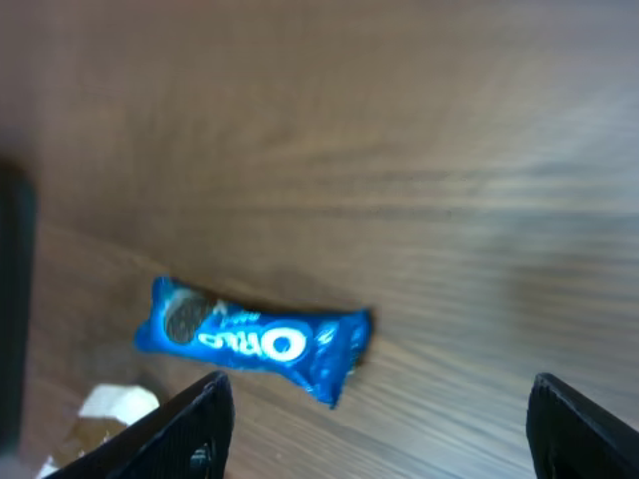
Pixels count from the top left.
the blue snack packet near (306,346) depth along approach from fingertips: 0.14m.
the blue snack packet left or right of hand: Left.
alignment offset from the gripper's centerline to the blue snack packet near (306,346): 0.04m left, 0.10m down.
